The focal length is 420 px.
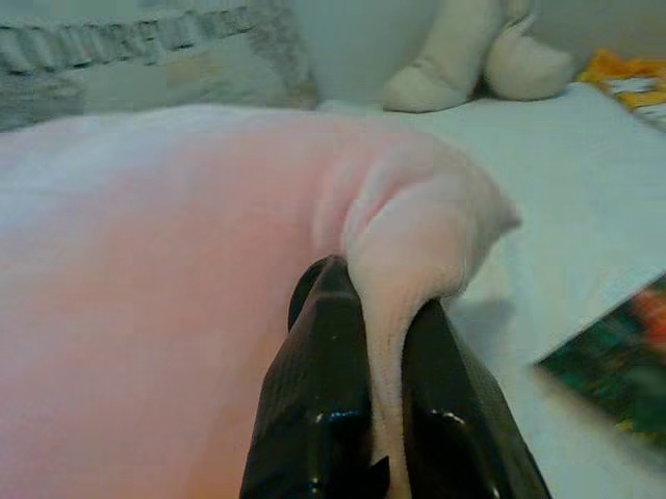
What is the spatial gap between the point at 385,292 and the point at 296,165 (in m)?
0.07

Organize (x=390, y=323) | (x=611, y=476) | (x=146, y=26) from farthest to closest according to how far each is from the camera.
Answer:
(x=146, y=26) > (x=611, y=476) > (x=390, y=323)

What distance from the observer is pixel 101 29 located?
0.65 m

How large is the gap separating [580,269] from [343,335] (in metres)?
0.50

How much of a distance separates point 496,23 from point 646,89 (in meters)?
0.39

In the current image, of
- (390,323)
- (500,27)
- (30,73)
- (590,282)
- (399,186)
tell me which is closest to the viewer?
(390,323)

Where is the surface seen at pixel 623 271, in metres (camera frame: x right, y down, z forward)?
(0.322, 0.028, 0.459)

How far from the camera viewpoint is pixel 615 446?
0.968ft

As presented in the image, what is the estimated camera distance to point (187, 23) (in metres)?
0.83

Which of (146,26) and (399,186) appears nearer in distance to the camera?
(399,186)

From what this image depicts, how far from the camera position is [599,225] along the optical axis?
1.798 ft

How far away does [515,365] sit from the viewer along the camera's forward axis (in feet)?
1.20

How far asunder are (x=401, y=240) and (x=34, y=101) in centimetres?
64.9

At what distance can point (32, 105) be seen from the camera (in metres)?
0.55

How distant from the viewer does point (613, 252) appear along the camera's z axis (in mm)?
492

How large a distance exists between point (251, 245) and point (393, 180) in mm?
42

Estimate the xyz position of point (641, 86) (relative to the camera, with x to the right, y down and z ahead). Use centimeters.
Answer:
(74.8, -38.4, 100.7)

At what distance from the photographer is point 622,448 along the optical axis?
0.957 feet

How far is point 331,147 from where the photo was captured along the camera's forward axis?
12.7 cm

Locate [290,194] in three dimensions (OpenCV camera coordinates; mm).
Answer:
(-11, -15, 120)

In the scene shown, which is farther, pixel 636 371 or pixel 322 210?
pixel 636 371

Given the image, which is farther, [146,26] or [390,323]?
[146,26]

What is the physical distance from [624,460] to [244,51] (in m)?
1.00
